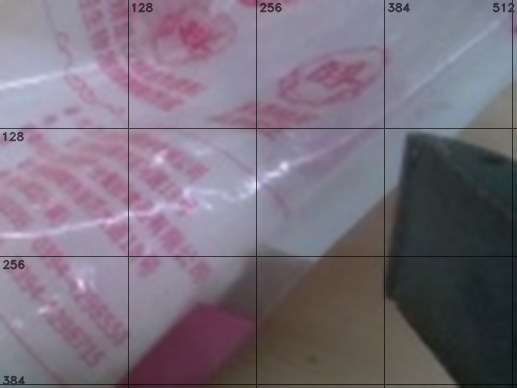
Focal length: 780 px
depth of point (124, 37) 163 millimeters
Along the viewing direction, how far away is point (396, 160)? 130 millimeters
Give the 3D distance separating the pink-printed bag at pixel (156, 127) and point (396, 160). 40 millimeters
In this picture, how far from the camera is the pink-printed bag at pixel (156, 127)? 137 millimeters
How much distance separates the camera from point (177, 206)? 121 millimeters
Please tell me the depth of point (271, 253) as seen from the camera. 126 millimeters
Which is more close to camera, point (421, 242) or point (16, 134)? point (421, 242)
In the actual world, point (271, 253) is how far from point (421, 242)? 31 millimeters
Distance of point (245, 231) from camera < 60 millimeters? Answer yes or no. no
